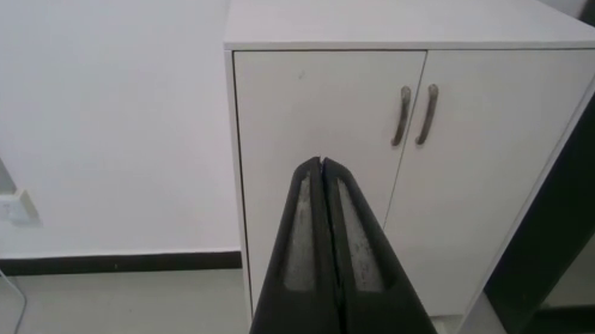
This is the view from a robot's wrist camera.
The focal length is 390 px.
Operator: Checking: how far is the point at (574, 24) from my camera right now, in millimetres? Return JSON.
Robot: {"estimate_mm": 516}
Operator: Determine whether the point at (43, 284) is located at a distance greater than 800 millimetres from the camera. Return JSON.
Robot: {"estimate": true}
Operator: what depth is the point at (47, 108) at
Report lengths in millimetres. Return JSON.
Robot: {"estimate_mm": 717}
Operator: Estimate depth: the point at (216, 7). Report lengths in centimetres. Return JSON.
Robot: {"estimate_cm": 64.2}
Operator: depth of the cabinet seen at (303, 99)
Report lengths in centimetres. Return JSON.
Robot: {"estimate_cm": 46.6}
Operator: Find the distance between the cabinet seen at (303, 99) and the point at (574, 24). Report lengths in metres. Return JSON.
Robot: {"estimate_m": 0.361}
